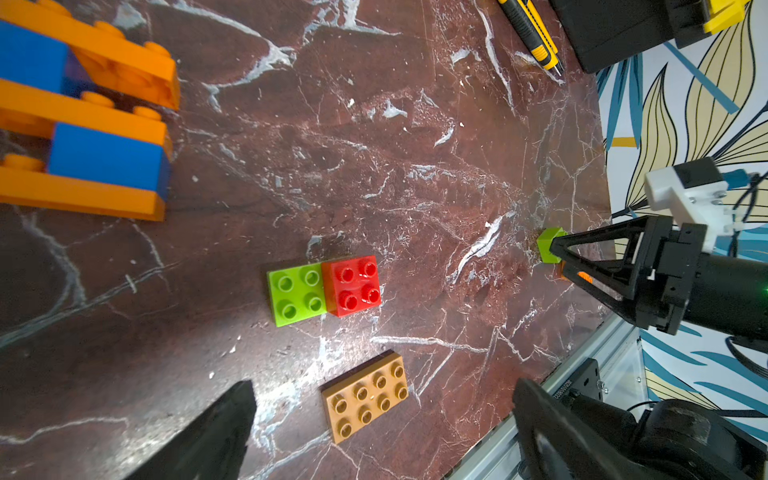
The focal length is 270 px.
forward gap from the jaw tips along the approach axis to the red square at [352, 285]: 3.0 inches
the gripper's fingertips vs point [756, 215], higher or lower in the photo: Lower
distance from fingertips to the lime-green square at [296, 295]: 3.6 inches
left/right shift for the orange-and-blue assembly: 4.6 inches to the left
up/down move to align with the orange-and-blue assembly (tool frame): 3.1 inches up
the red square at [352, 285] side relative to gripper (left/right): Left
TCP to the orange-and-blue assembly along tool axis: 2.0 inches
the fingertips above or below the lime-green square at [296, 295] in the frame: Below
